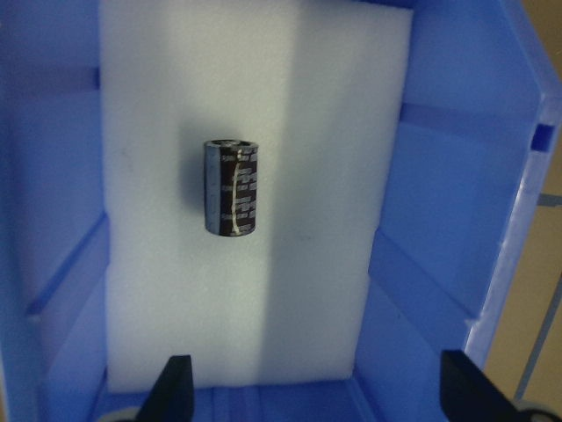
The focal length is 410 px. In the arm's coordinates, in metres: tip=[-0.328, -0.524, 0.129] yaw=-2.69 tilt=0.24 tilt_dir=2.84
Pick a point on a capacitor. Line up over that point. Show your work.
Capacitor: pixel (231, 158)
Going straight down, the gripper lands at: (268, 251)
Offset right in the picture ≈ -0.024 m
Offset up in the picture ≈ 0.069 m
Picture right, in the arm's axes = (cos(yaw), sin(yaw)) = (cos(-2.69), sin(-2.69)) = (-0.900, -0.436)
Picture up, in the arm's axes = (-sin(yaw), cos(yaw)) = (0.436, -0.900)
Move = offset right × picture right + offset up × picture up = -0.024 × (-0.900, -0.436) + 0.069 × (0.436, -0.900) = (0.052, -0.052) m
New position = tip + move = (-0.328, -0.524) + (0.052, -0.052) = (-0.276, -0.576) m
Length of the move = √(0.052² + (-0.052)²) = 0.074 m
Lined up to begin with (within 0.02 m)? 0.074 ≥ 0.02, so no
